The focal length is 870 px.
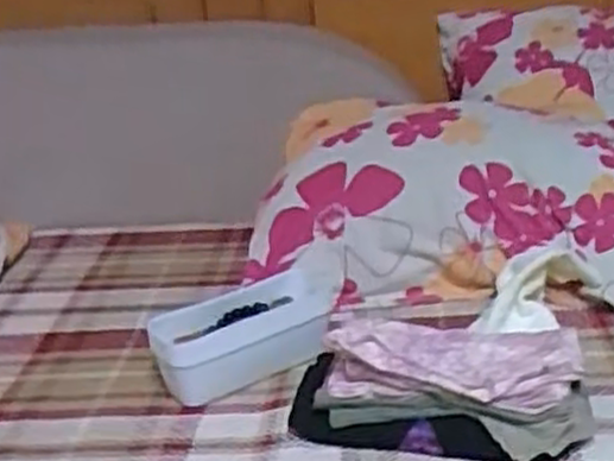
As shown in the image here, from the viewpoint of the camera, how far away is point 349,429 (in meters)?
0.890

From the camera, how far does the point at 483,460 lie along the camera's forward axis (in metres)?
0.844

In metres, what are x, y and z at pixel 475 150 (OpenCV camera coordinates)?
(0.239, -0.114, 1.213)

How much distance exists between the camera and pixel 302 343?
102.8 centimetres

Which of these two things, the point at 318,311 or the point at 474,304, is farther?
the point at 474,304

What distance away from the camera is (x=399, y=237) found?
1180 mm

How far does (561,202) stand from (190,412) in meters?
0.543

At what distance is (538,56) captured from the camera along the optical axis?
1449 millimetres

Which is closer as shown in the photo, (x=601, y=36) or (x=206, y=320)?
(x=206, y=320)

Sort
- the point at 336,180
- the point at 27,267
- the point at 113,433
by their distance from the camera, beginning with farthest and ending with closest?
the point at 27,267 → the point at 336,180 → the point at 113,433

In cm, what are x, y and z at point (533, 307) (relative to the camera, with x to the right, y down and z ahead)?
(28.4, 9.6, 106.9)

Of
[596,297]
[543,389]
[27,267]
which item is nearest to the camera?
[543,389]

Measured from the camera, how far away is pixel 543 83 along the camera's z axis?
4.710ft

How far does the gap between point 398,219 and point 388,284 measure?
9.1 cm

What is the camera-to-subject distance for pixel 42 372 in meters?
1.120

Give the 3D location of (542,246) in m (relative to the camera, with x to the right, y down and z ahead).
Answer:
(0.303, 0.021, 1.096)

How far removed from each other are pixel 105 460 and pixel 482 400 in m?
0.388

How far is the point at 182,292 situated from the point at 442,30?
71.5 centimetres

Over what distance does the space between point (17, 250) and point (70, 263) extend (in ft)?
0.272

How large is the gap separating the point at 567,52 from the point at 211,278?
0.715m

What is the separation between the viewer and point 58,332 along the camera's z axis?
1.200 metres

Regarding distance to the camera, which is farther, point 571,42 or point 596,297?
point 571,42

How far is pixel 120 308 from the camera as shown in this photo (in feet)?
4.217
